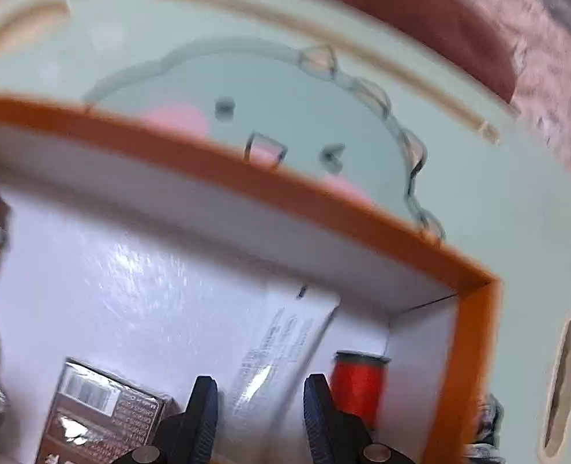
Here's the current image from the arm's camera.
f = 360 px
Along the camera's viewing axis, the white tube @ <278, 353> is 5.0 in out.
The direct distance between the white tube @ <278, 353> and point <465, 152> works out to 6.4 in.
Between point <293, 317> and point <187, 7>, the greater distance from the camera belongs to point <187, 7>.
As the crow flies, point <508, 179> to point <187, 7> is 9.2 in.
